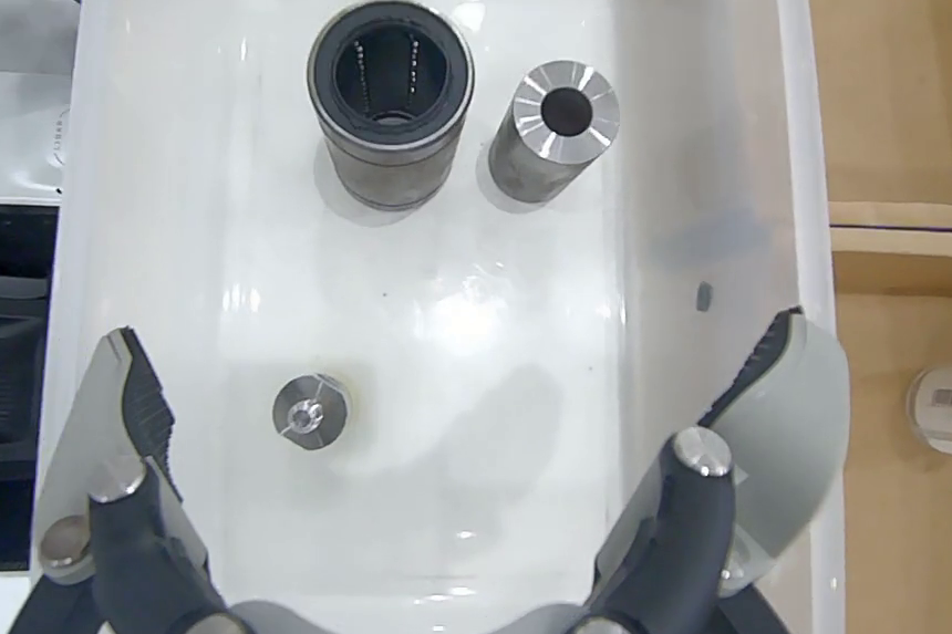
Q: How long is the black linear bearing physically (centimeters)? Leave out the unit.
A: 7.4
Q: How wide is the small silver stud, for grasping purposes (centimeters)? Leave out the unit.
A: 2.4
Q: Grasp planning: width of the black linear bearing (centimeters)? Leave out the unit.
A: 4.7
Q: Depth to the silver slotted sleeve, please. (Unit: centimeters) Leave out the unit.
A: 19.2
